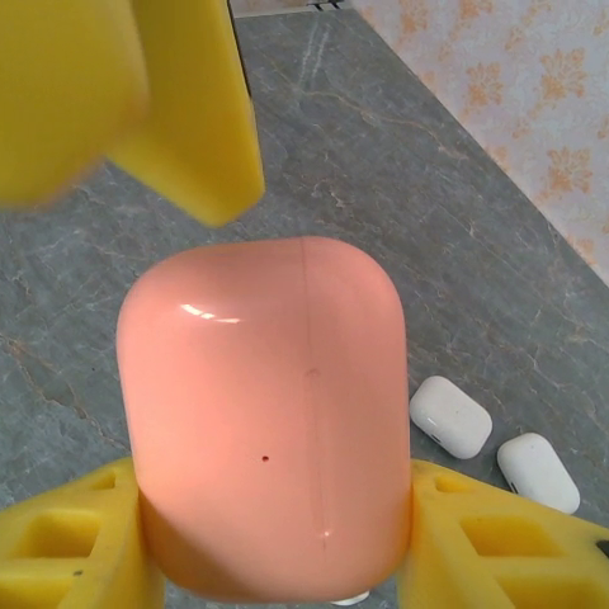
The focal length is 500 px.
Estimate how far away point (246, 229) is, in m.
0.43
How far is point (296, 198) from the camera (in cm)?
46.4
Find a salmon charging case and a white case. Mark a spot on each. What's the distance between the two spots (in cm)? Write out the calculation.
Salmon charging case: at (261, 349), depth ≈ 6.7 cm
White case: at (445, 412), depth ≈ 35.8 cm
Gap across the image ≈ 14.2 cm
Depth gap = 35.8 − 6.7 = 29.1 cm
Total distance = √(gap across the image² + depth gap²) = √(14.2² + 29.1²) = 32.4 cm
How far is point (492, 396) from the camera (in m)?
0.40
